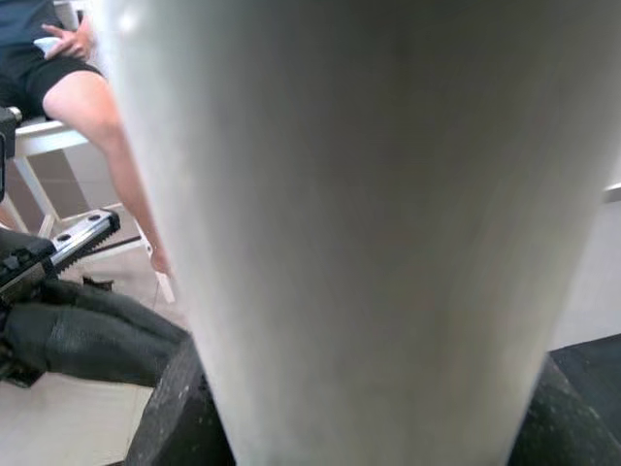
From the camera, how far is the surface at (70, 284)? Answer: About 7.2 inches.
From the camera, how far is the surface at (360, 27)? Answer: About 1.5 inches.
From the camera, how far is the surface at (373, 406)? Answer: About 2.4 inches.
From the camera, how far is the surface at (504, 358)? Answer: About 2.3 inches.
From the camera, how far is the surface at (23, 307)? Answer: About 6.7 inches.
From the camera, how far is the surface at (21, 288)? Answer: About 6.7 inches.
